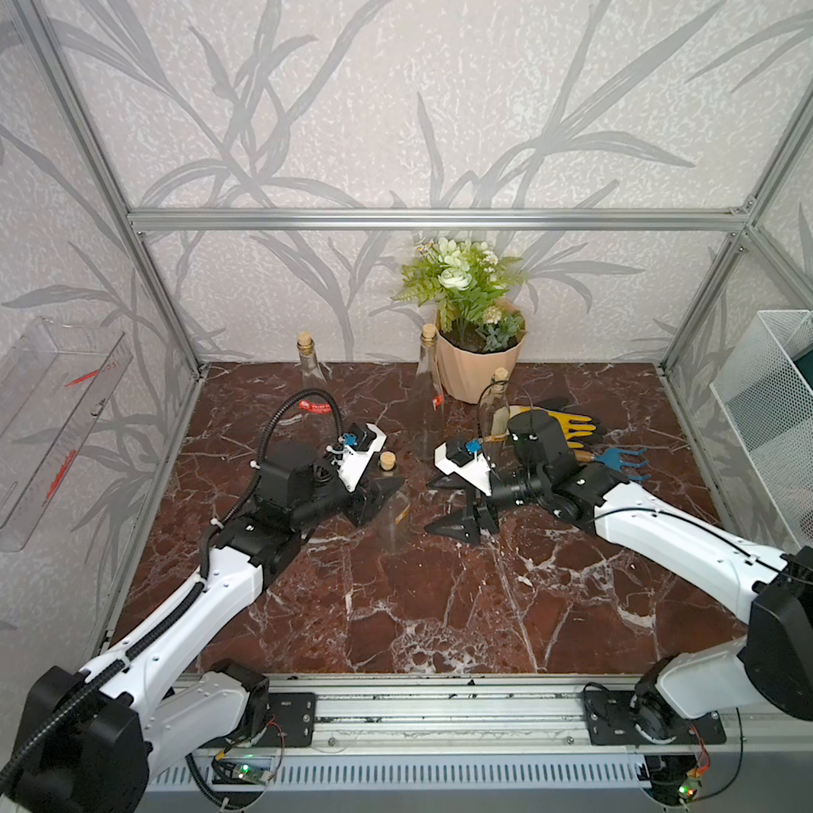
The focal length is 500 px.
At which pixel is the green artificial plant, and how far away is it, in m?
(469, 284), 0.964 m
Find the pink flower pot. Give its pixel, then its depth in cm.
(466, 375), 105.7 cm
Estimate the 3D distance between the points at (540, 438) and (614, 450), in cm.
52.7
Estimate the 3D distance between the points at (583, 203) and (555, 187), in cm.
7.2
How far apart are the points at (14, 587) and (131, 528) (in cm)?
28.7
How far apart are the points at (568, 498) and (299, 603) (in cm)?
51.5
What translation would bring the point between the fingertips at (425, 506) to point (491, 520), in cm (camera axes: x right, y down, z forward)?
8.8, 0.6, -6.7
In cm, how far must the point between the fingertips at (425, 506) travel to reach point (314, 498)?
17.2
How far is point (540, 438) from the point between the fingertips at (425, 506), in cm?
21.4
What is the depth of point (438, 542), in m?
0.937
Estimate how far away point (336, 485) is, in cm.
68.5
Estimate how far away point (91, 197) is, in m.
0.883
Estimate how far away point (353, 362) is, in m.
1.254
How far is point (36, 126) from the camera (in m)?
0.758
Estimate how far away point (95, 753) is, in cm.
38.7
